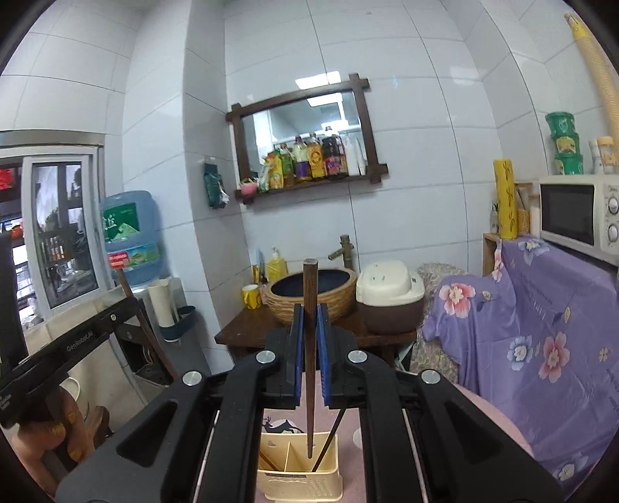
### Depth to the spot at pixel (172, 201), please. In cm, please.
roughly 88.2 cm

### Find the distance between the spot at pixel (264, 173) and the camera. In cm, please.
roughly 109.9 cm

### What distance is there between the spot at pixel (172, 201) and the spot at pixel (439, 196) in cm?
roughly 122.8 cm

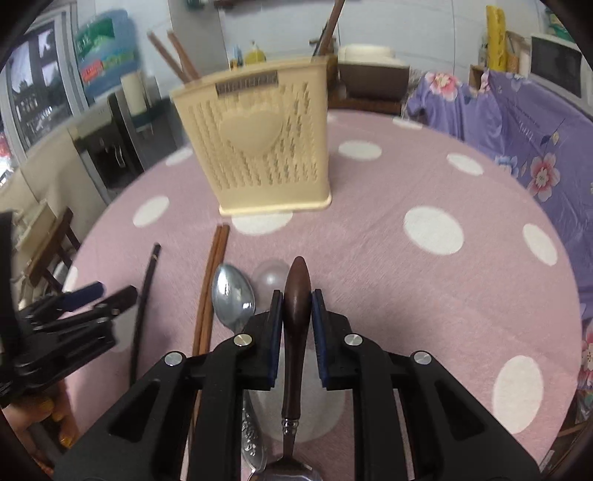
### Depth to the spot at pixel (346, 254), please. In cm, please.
roughly 20.2 cm

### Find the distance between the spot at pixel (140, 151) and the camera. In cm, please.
roughly 70.2 cm

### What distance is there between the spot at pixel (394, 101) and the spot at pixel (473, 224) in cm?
roughly 57.7 cm

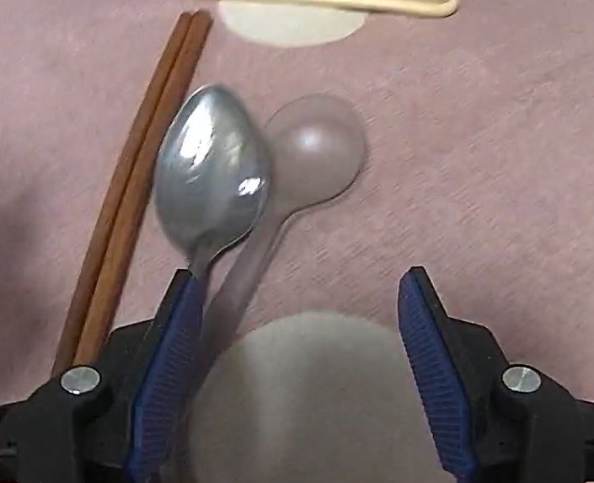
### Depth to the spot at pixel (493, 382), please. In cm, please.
roughly 8.3 cm

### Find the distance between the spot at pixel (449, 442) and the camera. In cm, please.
roughly 8.1 cm

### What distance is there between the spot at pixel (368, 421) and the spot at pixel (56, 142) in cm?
roughly 14.8 cm

